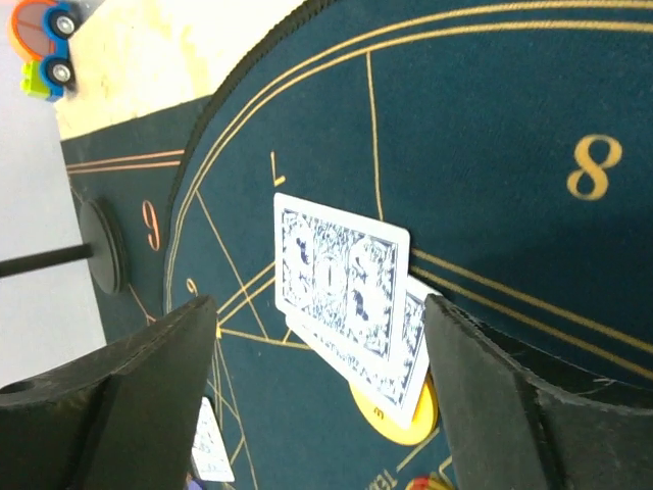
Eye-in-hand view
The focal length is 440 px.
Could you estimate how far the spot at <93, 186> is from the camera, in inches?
approx. 19.1 inches
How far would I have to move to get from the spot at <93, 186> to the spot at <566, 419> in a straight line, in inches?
approx. 20.5 inches
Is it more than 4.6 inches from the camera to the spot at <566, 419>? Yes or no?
no
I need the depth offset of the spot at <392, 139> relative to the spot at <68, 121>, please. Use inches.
approx. -13.4 inches
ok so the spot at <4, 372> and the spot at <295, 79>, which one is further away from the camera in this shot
the spot at <4, 372>
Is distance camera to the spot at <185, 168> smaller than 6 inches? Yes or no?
no
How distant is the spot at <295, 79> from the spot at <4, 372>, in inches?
approx. 25.7 inches
